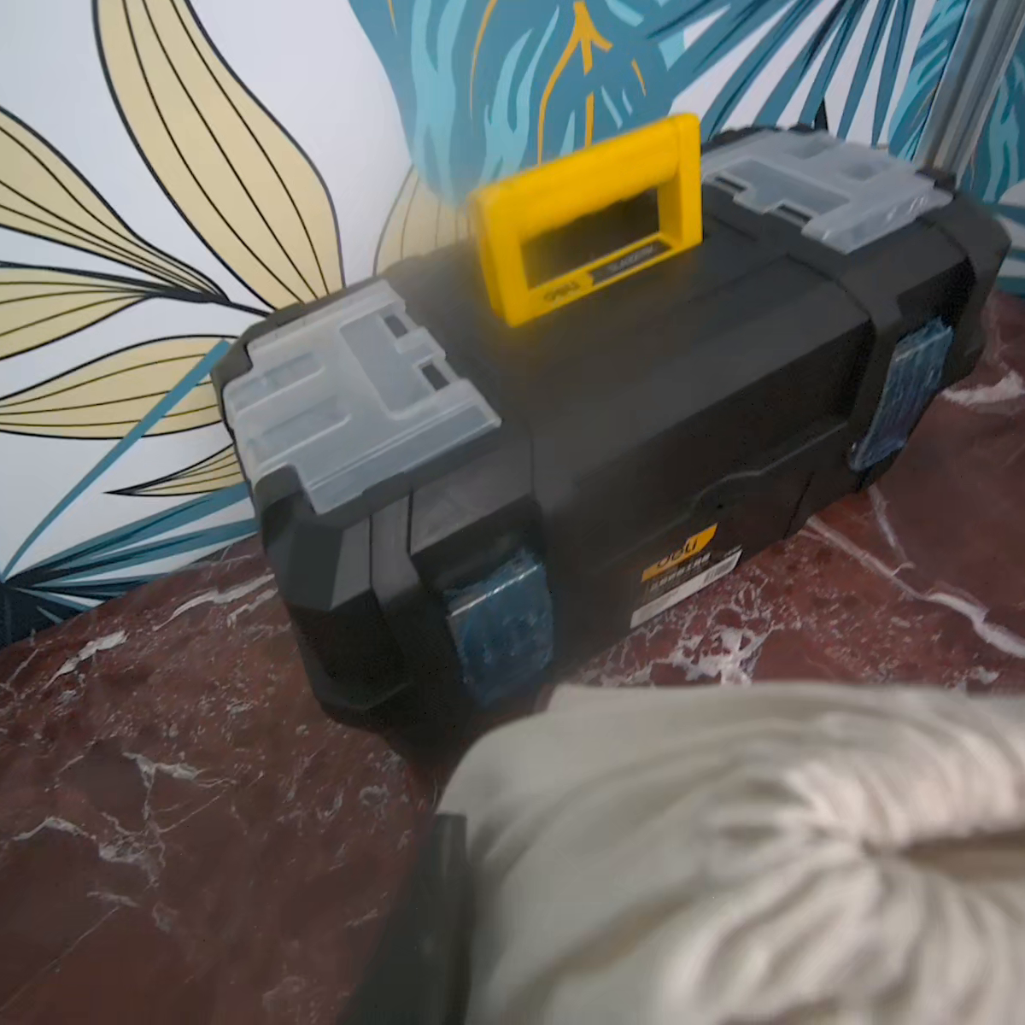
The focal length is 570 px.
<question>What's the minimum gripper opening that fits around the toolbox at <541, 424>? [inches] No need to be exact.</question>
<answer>10</answer>
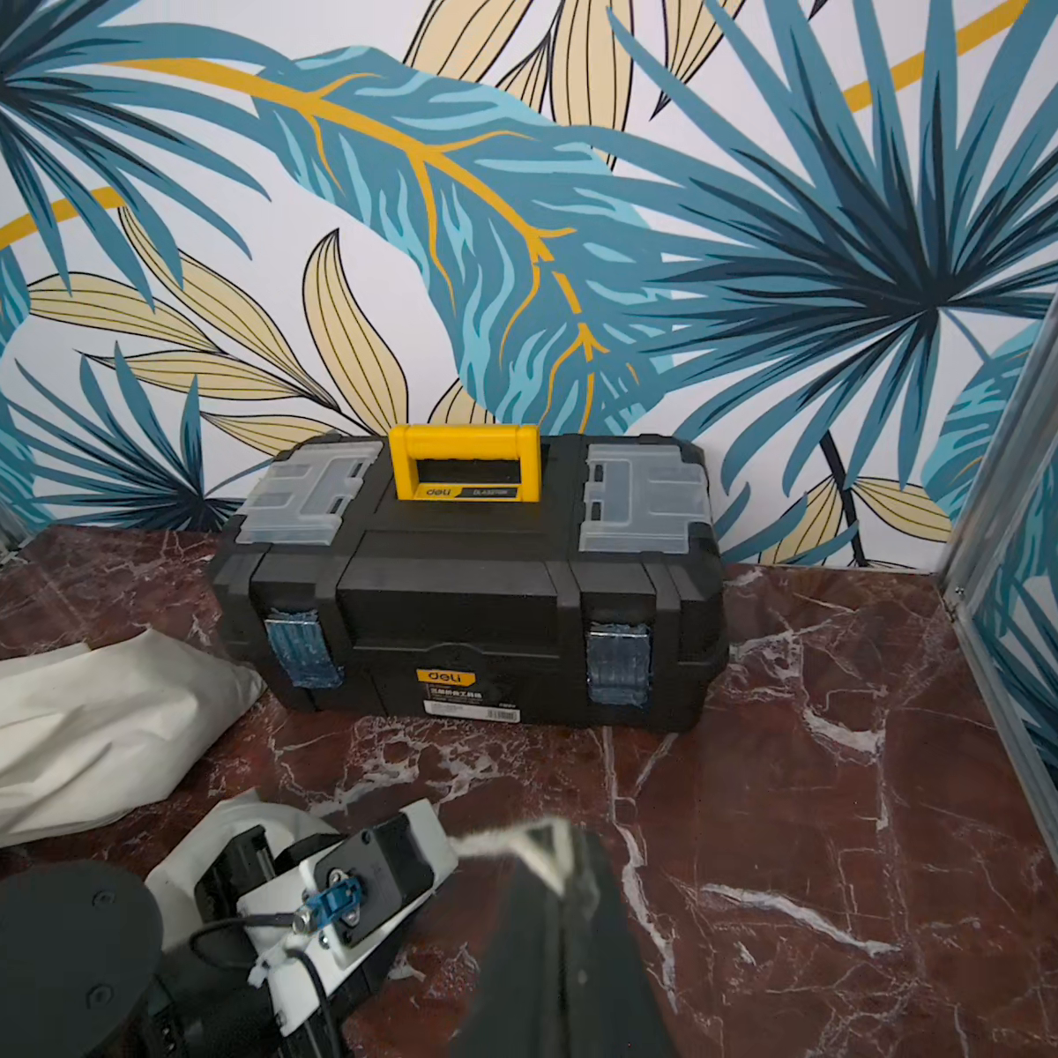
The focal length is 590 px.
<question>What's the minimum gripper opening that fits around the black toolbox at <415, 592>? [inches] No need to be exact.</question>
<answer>9</answer>
